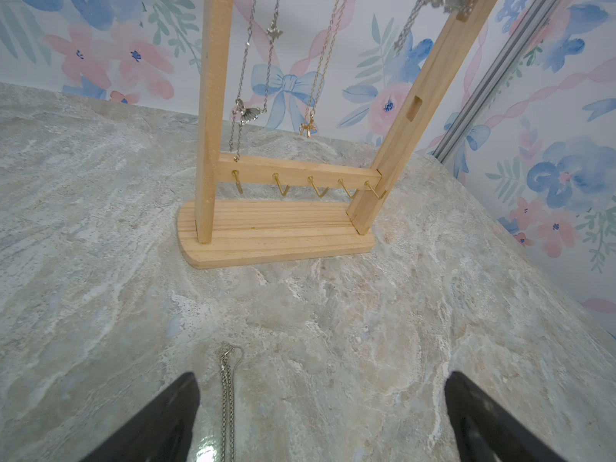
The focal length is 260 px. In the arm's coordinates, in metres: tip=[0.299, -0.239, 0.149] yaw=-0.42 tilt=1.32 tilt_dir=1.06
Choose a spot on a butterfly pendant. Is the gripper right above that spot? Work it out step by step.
Butterfly pendant: at (248, 114)
Spot straight below the gripper: (257, 457)
Gap right in the picture ≈ -0.068 m
Gap up in the picture ≈ 0.182 m
Picture right, in the arm's axes = (cos(yaw), sin(yaw)) = (cos(-0.42), sin(-0.42)) = (0.913, -0.408)
Picture up, in the arm's axes = (-sin(yaw), cos(yaw)) = (0.408, 0.913)
Move = gap right * picture right + gap up * picture up = -0.068 * (0.913, -0.408) + 0.182 * (0.408, 0.913) = (0.012, 0.194) m
Goal = tip + move = (0.299, -0.239) + (0.012, 0.194) = (0.311, -0.045) m
Length of the move = sqrt(0.012^2 + 0.194^2) = 0.194 m
Lined up (within 0.02 m)? 0.194 >= 0.02, so no
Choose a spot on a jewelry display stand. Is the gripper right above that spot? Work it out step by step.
Jewelry display stand: at (280, 231)
Spot straight below the gripper: (257, 457)
Gap right in the picture ≈ -0.014 m, after correcting for the viewing angle (in raw pixels, the point is right of the landing spot)
Gap up in the picture ≈ 0.201 m
Picture right, in the arm's axes = (cos(yaw), sin(yaw)) = (cos(-0.42), sin(-0.42)) = (0.913, -0.408)
Picture up, in the arm's axes = (-sin(yaw), cos(yaw)) = (0.408, 0.913)
Move = gap right * picture right + gap up * picture up = -0.014 * (0.913, -0.408) + 0.201 * (0.408, 0.913) = (0.069, 0.189) m
Goal = tip + move = (0.299, -0.239) + (0.069, 0.189) = (0.368, -0.050) m
Length of the move = sqrt(0.069^2 + 0.189^2) = 0.201 m
Lined up (within 0.02 m)? 0.201 >= 0.02, so no
